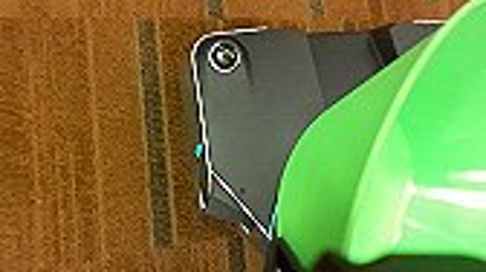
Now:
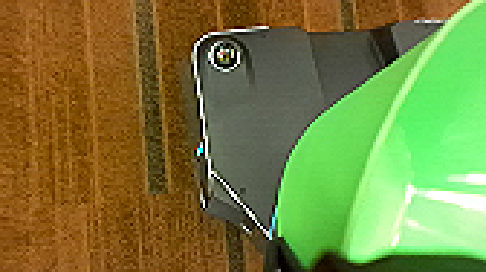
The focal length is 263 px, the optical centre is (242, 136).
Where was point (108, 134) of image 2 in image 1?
[113, 189]
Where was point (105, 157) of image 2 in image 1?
[110, 213]
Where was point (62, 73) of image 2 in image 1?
[66, 128]
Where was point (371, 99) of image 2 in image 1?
on the gripper
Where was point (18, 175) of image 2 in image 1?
[22, 235]
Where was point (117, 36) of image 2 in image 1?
[122, 88]
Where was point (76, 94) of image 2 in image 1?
[81, 149]
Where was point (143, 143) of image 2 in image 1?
[148, 197]
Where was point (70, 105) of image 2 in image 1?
[75, 161]
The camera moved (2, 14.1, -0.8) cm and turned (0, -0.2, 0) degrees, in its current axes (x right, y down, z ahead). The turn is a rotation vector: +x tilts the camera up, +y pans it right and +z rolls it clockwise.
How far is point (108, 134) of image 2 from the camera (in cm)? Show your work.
Match in image 1: (113, 189)
Lens distortion: small
Corrected for the turn = (113, 189) rotated by (0, 0.2, 0) degrees = (114, 189)
Parallax in y = 189 - 134 = 55 px
Pixels from centre = 189 - 136 = 53 px
Depth = (focal length * move down - pixels from centre * move ahead) / parallax = (263 * 14.1 - 53 * (-0.8)) / 55 = (3708.3 - (-42.4)) / 55 = 3750.7 / 55 = 68.2 cm
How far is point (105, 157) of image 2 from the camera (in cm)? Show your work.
Match in image 1: (110, 213)
Lens distortion: small
Corrected for the turn = (110, 213) rotated by (0, 0.2, 0) degrees = (111, 213)
Parallax in y = 213 - 157 = 56 px
Pixels from centre = 213 - 136 = 77 px
Depth = (focal length * move down - pixels from centre * move ahead) / parallax = (263 * 14.1 - 77 * (-0.8)) / 56 = (3708.3 - (-61.6)) / 56 = 3769.9 / 56 = 67.3 cm
